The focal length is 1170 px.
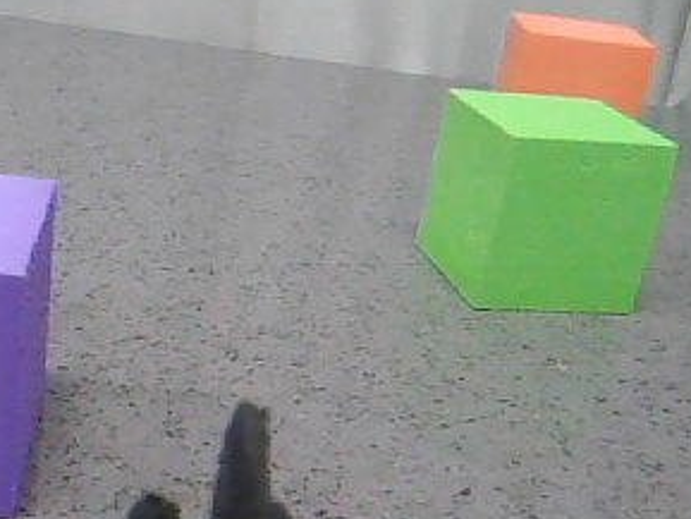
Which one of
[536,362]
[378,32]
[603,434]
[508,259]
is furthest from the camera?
[378,32]

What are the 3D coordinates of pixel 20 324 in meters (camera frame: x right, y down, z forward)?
(-0.067, 0.013, 0.237)

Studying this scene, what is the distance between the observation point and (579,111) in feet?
1.42

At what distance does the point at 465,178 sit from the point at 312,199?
9.0 cm

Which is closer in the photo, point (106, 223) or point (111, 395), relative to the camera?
point (111, 395)

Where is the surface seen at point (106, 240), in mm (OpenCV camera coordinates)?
(-86, -7, 415)

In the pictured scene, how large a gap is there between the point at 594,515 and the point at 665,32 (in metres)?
0.52

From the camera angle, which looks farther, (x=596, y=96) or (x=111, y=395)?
(x=596, y=96)

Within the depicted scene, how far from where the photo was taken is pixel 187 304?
0.37m

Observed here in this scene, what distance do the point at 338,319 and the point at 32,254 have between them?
0.15 metres

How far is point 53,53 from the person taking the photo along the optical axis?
0.67 meters

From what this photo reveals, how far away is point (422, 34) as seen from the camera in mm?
752

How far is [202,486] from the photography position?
27.8 centimetres

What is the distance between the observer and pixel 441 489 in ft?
0.97

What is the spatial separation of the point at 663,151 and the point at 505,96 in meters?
0.06

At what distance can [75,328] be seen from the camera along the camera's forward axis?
0.34 meters

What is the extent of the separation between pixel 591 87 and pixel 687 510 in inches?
12.84

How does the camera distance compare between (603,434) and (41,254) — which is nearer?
(41,254)

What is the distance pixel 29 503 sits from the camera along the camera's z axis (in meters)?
0.26

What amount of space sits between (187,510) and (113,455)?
29mm

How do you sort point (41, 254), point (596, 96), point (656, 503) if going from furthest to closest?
point (596, 96) > point (656, 503) > point (41, 254)

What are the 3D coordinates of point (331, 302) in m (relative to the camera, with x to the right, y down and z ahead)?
(-0.005, 0.014, 0.395)

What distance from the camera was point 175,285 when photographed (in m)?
0.39
